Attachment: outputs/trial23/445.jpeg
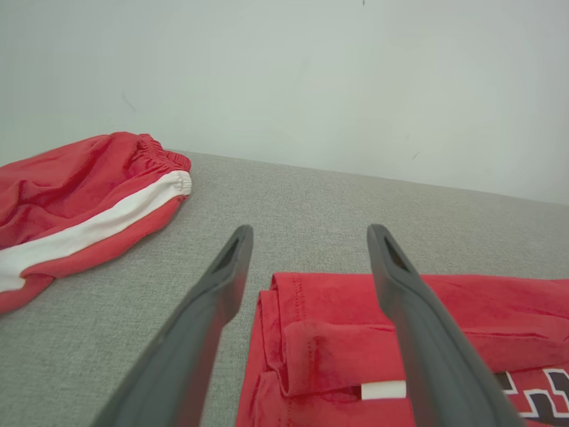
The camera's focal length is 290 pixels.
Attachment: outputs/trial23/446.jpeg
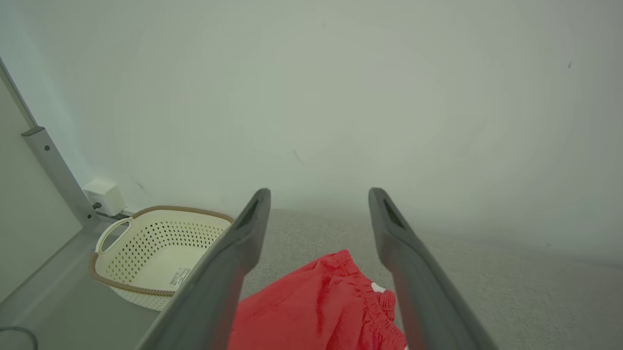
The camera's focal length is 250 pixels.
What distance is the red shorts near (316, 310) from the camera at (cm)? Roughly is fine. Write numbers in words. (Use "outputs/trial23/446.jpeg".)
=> Nineteen centimetres
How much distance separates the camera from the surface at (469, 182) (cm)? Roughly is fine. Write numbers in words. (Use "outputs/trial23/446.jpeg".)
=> Forty-one centimetres
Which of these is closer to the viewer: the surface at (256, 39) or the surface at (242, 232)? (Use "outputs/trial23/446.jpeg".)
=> The surface at (242, 232)
